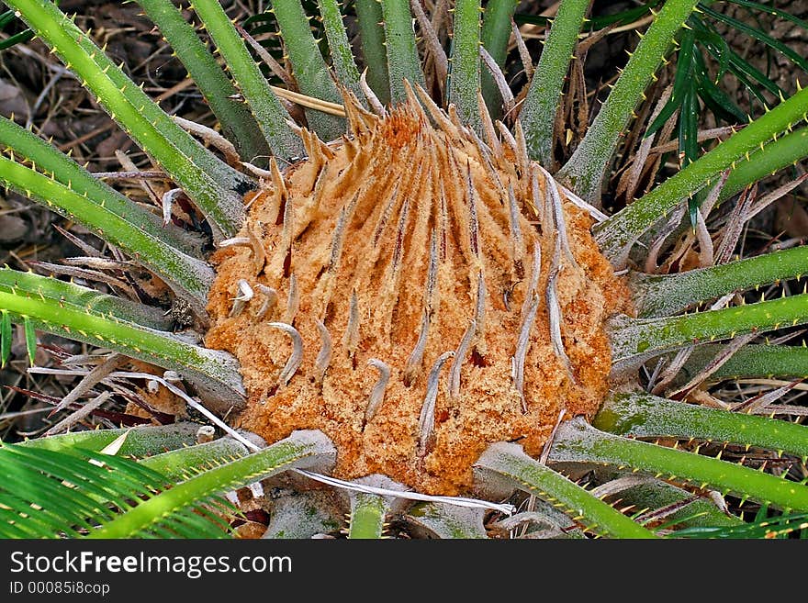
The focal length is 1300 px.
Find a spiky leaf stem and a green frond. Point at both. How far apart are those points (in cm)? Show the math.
Spiky leaf stem: pixel (223, 481), depth: about 88.0 cm
Green frond: pixel (557, 490), depth: about 91.9 cm
Difference across the image: about 23.1 cm
Depth difference = 91.9 - 88.0 = 3.9 cm
Straight-line distance = sqrt(difference across the image^2 + depth difference^2) = sqrt(23.1^2 + 3.9^2) = 23.4 cm
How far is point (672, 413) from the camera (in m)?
1.004
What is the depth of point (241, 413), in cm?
105.0
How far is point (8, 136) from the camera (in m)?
1.055
